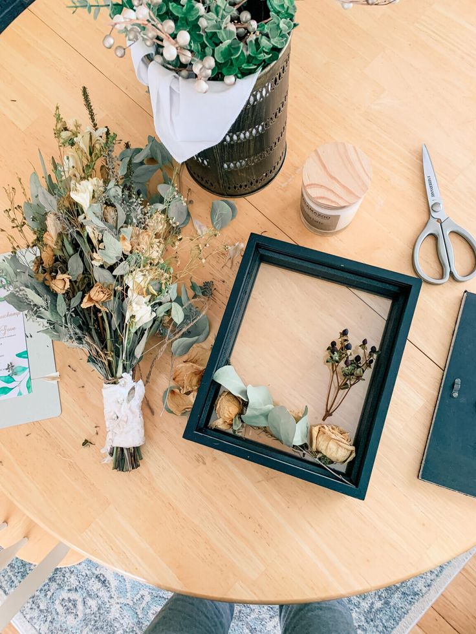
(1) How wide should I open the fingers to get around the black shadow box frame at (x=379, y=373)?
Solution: 22.6 cm.
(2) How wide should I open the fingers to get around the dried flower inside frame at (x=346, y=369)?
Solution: 5.5 cm.
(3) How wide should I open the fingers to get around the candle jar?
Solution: 7.5 cm.
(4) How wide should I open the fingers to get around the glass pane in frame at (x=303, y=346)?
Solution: 18.6 cm.
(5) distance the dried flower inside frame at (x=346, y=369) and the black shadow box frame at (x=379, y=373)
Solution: 4.2 cm.
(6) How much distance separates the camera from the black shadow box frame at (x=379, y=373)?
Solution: 82.4 cm.
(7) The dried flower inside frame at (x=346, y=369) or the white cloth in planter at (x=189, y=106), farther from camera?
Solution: The dried flower inside frame.
